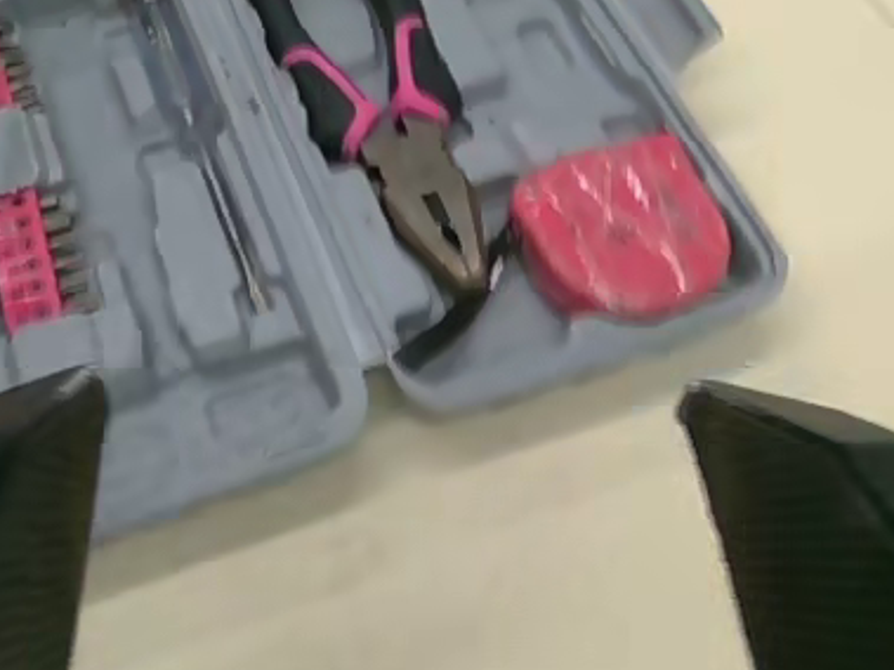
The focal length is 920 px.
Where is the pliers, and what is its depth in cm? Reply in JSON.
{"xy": [428, 194], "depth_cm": 27.5}
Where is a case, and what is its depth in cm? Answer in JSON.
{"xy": [232, 395], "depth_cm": 25.2}
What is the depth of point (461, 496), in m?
0.246
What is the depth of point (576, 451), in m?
0.251
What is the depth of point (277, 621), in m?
0.232
